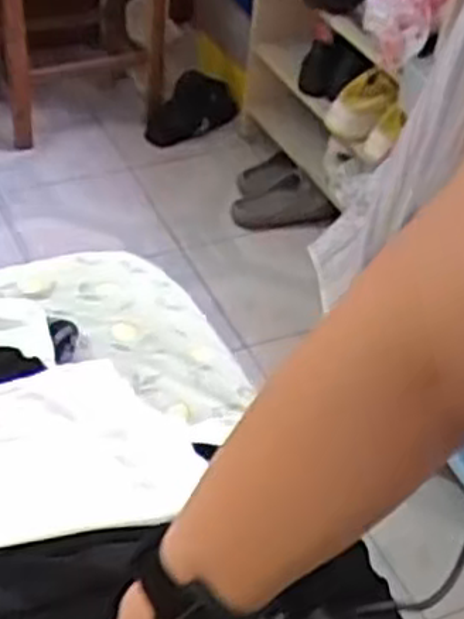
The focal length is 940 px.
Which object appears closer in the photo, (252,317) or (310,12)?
(252,317)

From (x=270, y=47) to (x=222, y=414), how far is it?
133.1 centimetres

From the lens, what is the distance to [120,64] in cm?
212.4

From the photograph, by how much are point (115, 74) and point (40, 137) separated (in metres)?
0.24

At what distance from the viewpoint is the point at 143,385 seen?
2.778ft

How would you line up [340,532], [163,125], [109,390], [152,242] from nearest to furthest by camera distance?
1. [340,532]
2. [109,390]
3. [152,242]
4. [163,125]

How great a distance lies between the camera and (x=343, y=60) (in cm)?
185.2

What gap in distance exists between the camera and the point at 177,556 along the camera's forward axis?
444 millimetres

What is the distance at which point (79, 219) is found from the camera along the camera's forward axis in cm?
192.6

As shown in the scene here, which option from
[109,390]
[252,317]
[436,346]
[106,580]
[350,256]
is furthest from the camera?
[252,317]

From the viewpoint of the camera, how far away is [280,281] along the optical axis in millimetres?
1792

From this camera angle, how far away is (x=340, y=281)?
1525 millimetres

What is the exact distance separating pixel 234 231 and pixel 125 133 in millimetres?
397

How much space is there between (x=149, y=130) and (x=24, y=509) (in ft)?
5.10

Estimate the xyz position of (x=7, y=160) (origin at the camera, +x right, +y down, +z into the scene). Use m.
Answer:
(-0.479, -0.316, 2.029)

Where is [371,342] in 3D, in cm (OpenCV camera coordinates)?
(5.8, 1.4, 39.2)

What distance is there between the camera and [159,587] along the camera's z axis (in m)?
0.45

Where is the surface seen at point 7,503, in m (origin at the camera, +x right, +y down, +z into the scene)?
(-0.159, 0.137, 0.649)

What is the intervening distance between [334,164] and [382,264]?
4.985ft

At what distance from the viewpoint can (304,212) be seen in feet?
6.42

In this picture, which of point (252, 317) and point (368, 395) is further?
point (252, 317)

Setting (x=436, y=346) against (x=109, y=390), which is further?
(x=109, y=390)

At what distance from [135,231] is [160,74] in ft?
1.84
